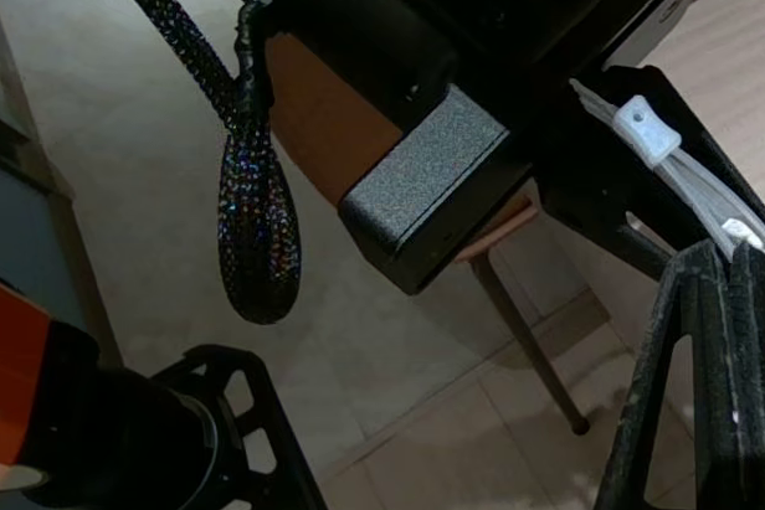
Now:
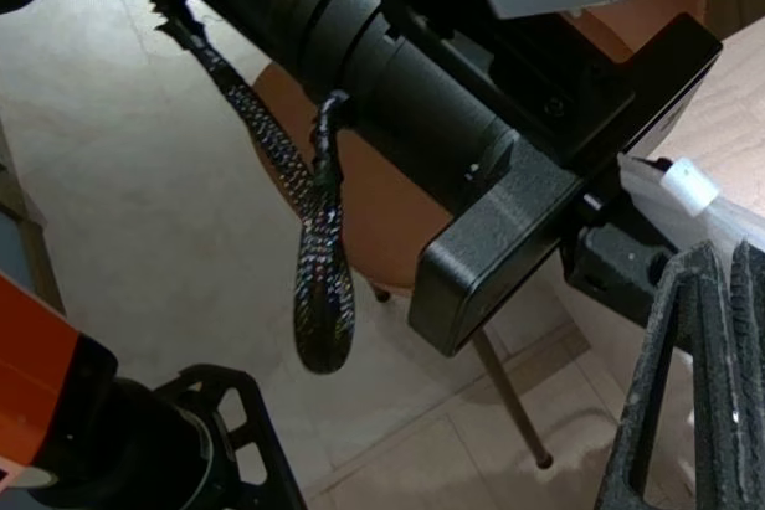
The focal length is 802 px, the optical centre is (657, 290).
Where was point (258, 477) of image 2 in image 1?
[268, 465]
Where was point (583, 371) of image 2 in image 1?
[614, 330]
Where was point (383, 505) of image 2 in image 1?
[417, 474]
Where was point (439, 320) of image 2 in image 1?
moved
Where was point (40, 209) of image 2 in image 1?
[67, 180]
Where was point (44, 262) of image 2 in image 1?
[73, 234]
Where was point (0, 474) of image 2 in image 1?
out of view
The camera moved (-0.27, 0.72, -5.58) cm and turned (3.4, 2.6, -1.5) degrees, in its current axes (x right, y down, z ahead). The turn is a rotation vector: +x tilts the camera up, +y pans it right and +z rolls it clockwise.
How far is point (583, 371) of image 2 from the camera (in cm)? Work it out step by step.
Match in image 1: (614, 330)
Lens distortion: small
Without the rotation = (614, 330) rotated by (-3.4, -2.6, 1.5) degrees = (575, 377)
Parallax in x = 575 - 583 = -8 px, too small to triangulate
Depth ~ 126.2 cm
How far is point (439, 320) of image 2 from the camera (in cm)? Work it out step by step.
Match in image 1: it moved, so can't triangulate
Depth ~ 19.1 cm
